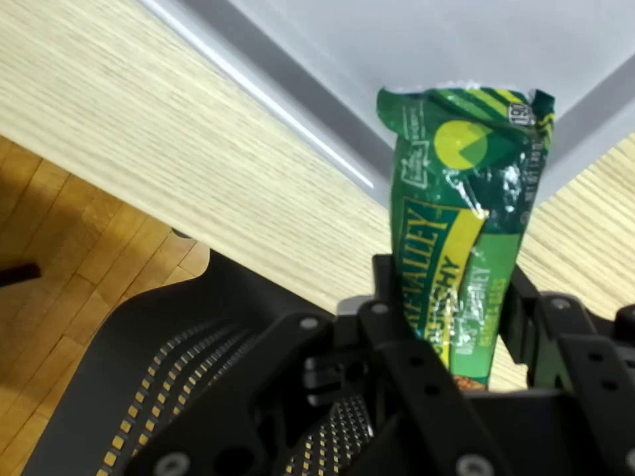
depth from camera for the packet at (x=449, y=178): Roughly 12.7cm.
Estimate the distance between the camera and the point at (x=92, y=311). I'd estimate 126.2cm.
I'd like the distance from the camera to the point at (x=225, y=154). Looks like 23.4cm.
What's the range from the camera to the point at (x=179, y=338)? 43.8cm or so.
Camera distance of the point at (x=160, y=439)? It's about 8.5cm away.
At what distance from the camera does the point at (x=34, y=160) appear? It's 105.8cm away.
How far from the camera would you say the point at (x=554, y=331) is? Approximately 10.8cm.
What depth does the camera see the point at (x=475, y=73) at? It's 20.3cm away.
